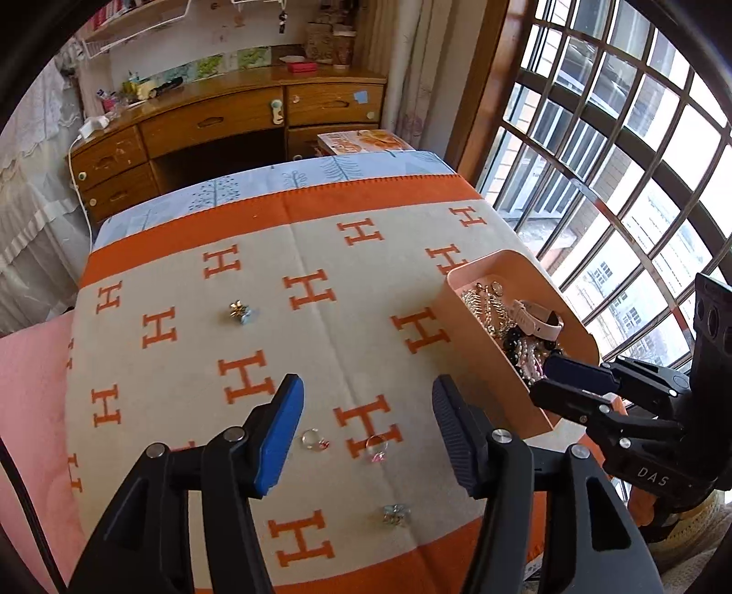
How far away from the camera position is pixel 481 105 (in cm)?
60.8

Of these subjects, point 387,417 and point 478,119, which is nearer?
point 387,417

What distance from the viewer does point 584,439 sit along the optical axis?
21.8 cm

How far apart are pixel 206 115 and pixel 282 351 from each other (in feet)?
2.828

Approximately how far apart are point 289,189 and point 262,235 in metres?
0.109

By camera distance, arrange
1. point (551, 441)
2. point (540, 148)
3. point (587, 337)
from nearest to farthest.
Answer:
point (551, 441)
point (587, 337)
point (540, 148)

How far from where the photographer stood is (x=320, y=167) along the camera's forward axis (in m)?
0.429

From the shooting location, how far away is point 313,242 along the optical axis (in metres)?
0.326

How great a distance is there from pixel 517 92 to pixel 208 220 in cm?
88.7

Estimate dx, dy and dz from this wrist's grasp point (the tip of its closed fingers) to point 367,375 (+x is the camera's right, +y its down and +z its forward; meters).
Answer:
(0.004, 0.023, 0.115)

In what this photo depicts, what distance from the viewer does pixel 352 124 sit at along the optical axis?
0.836 meters

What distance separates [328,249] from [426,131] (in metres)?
0.853

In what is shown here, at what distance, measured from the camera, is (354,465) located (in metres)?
0.202

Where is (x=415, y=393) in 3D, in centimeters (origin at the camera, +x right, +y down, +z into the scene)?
(4.6, 7.4, 24.1)

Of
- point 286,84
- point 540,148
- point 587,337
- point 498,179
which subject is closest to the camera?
point 587,337

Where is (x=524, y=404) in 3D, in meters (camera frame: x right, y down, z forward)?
(0.139, 0.082, 0.205)

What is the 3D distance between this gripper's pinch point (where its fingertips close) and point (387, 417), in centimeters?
11.3

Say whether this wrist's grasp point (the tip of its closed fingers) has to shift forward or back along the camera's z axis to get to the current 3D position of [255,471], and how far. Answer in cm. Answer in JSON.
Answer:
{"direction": "back", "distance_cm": 6.8}

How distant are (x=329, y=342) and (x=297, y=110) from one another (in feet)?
2.785

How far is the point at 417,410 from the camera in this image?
0.762 feet

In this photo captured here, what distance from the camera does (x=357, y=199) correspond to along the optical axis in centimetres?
38.0

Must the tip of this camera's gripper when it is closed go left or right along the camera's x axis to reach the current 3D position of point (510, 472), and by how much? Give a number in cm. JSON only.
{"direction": "right", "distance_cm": 3.8}

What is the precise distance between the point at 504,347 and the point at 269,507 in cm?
25.8

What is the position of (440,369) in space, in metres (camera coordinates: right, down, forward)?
(0.073, 0.056, 0.255)

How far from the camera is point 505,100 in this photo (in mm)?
586

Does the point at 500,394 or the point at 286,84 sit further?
the point at 286,84

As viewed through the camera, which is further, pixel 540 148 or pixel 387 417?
pixel 540 148
